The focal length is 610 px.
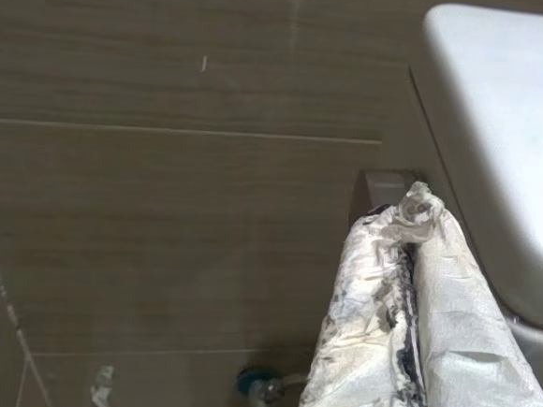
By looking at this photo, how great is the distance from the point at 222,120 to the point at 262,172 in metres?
0.066

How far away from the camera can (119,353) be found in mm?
749

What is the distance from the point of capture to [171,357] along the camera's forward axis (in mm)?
761

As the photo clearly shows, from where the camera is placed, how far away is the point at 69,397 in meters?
0.808

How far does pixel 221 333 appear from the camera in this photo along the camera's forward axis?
28.69 inches

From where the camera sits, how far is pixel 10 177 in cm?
57.7

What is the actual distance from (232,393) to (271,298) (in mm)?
199

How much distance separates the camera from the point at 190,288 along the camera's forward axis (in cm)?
67.8

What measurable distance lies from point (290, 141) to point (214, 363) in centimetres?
34.6

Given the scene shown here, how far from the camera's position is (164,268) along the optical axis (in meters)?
0.658

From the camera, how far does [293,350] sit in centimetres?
74.3

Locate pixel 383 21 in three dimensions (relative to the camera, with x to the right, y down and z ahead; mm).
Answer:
(88, -139, 472)

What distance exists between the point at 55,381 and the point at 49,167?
13.46 inches

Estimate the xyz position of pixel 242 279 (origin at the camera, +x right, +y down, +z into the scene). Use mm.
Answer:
(-30, 84, 669)

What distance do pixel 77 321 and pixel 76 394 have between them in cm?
15.2

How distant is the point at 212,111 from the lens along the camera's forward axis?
1.754 ft

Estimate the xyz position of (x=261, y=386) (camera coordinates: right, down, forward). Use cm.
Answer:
(-1.0, 22.8, 74.6)
